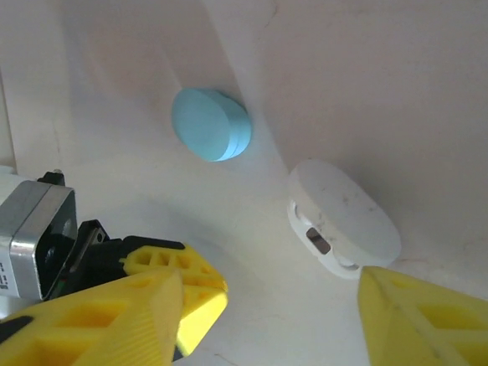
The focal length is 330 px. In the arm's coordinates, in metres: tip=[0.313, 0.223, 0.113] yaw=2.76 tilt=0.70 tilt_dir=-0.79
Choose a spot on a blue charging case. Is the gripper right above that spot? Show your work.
Blue charging case: at (211, 123)
Where the gripper would land: (349, 225)
Error right in the image: about -0.102 m
Error up in the image: about 0.034 m
Image right, in the arm's axes = (cos(yaw), sin(yaw)) = (cos(2.76), sin(2.76)) = (-0.928, 0.372)
Image up, in the arm's axes = (-sin(yaw), cos(yaw)) = (-0.372, -0.928)
Move = error right * image right + error up * image up = -0.102 * (-0.928, 0.372) + 0.034 * (-0.372, -0.928) = (0.082, -0.069) m
New position = tip + move = (0.313, 0.223) + (0.082, -0.069) = (0.395, 0.154) m
Distance to move = sqrt(0.082^2 + (-0.069)^2) = 0.107 m
Lined up (within 0.02 m)? 0.107 >= 0.02, so no
